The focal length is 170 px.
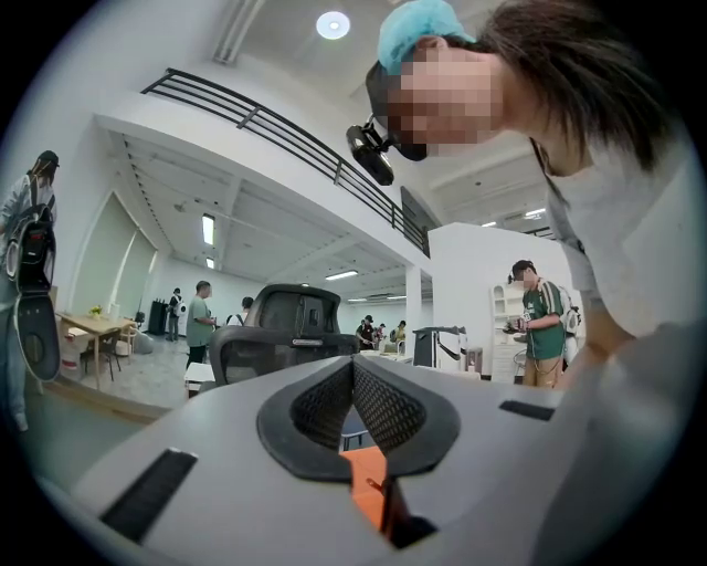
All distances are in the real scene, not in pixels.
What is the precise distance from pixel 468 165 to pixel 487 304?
4.010m

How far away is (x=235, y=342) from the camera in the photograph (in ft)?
1.276

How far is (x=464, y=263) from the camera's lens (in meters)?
3.288

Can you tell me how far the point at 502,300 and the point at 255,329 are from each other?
369.8 cm

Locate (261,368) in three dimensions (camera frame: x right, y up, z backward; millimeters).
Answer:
(-272, -268, -430)

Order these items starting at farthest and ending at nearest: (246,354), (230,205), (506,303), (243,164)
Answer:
1. (506,303)
2. (230,205)
3. (243,164)
4. (246,354)

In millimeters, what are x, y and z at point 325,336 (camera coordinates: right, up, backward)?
(-86, -187, -523)

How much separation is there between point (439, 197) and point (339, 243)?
4.256m

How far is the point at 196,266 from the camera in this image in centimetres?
376.9

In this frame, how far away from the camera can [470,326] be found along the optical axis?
2840 millimetres

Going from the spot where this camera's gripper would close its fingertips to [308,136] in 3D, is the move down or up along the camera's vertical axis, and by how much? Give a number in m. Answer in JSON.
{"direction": "up", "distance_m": 2.244}

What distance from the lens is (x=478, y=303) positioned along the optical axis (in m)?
2.839

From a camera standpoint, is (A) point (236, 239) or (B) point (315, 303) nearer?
(B) point (315, 303)

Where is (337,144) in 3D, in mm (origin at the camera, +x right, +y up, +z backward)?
(-260, 2463, -2539)

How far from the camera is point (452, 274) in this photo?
342.6 centimetres

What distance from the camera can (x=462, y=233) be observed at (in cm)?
350.6

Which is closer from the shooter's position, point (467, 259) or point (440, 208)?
point (467, 259)

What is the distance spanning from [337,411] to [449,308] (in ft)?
12.646

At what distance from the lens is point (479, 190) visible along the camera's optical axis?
425.3 centimetres

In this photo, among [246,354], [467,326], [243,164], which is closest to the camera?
[246,354]

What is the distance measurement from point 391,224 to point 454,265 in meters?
1.728

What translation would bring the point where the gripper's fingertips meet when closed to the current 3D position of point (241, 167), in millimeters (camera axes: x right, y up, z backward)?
(-1094, 1157, -1169)

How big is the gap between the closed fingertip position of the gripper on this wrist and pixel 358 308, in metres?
6.183

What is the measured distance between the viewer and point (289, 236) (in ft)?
10.053

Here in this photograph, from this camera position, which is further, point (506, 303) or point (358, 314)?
point (358, 314)

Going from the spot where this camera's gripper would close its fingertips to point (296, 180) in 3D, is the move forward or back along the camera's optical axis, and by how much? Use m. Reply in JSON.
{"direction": "forward", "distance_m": 1.556}

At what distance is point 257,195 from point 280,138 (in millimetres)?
835
